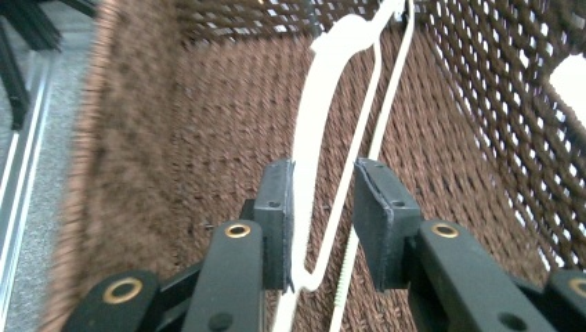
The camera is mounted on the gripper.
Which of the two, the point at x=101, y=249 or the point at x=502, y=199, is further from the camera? point at x=502, y=199
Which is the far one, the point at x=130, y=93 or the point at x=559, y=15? point at x=559, y=15
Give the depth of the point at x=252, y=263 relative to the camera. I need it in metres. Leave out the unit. 0.061
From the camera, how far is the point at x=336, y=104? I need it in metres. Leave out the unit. 0.264
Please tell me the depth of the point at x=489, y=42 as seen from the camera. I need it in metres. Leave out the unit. 0.243
